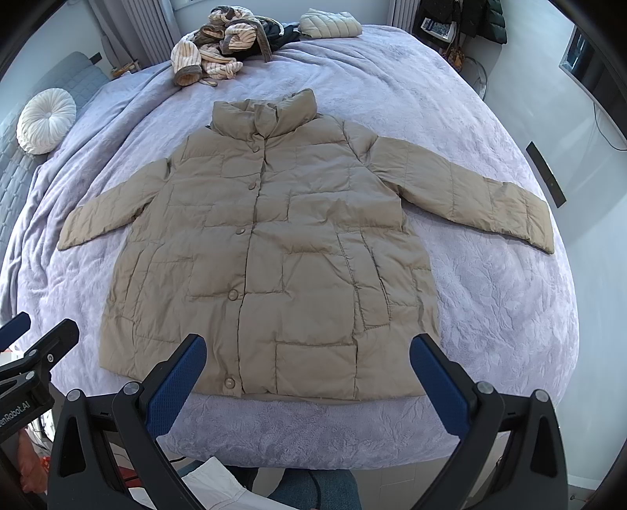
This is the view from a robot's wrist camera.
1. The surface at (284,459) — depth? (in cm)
25.7 cm
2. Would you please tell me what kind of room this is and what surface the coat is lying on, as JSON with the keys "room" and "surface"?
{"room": "bedroom", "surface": "bed"}
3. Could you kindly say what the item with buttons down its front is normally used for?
Keeping a person warm
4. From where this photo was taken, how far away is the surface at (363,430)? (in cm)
27.0 cm
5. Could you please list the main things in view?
A puffer jacket, a bed with a soft cover, a round cushion, a pile of clothes, curtains and black gripper arms are in view.
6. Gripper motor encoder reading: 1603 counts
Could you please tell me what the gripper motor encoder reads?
The gripper motor encoder reads 1603 counts.
